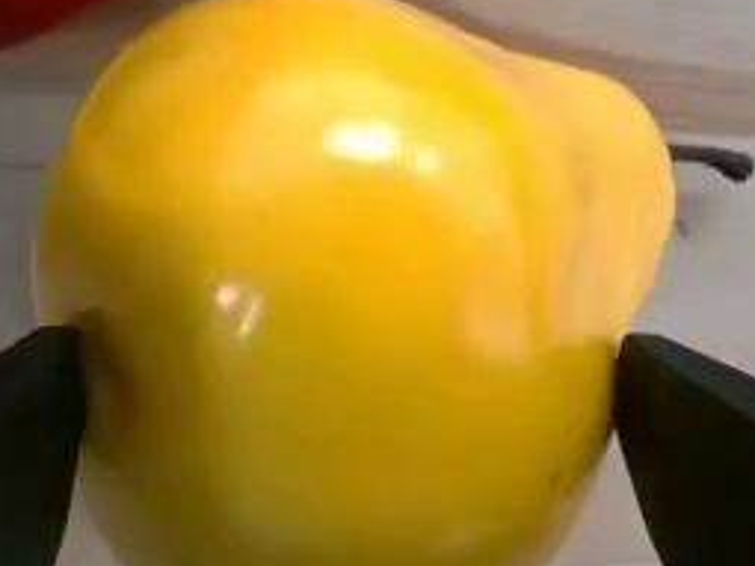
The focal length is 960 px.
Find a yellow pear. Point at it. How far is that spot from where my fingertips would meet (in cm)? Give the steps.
Where the fingertips would meet: at (370, 380), depth ≈ 11.0 cm
Yellow pear: at (365, 202), depth ≈ 9.4 cm
Forward = object depth − fingertip depth = 9.4 − 11.0 = -1.6 cm
Right of the fingertips ≈ -0.2 cm
Down from the fingertips ≈ -2.0 cm
Total distance = √(forward² + right² + down²) = √((-1.6)² + (-0.2)² + (-2.0)²) = 2.6 cm
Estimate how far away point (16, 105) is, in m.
0.148
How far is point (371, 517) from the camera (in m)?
0.095
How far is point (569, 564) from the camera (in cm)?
15.7
